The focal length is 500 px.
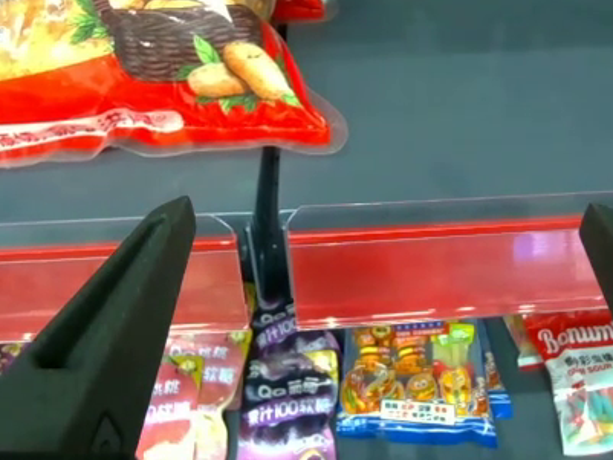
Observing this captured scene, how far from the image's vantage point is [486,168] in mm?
212

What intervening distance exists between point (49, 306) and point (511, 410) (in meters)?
0.49

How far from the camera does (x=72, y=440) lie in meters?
0.07

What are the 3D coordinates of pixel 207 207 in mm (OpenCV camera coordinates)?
(-40, -9, 211)

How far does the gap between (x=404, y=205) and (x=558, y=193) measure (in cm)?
6.4

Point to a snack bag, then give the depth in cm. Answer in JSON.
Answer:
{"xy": [127, 48], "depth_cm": 22.6}

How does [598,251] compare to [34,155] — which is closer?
[598,251]

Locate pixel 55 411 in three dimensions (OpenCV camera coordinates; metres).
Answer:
(-0.034, 0.025, 0.071)

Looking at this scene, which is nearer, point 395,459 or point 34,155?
point 34,155

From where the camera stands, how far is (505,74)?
0.26 metres

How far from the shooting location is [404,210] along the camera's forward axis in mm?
200

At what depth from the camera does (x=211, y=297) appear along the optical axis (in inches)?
8.18

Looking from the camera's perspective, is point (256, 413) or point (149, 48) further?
point (256, 413)

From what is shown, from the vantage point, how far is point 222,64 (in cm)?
22.3

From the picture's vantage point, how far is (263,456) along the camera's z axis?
1.702ft

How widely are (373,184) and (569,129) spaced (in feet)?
0.33

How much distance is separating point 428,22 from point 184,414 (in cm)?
45.0

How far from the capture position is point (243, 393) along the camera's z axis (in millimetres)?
561
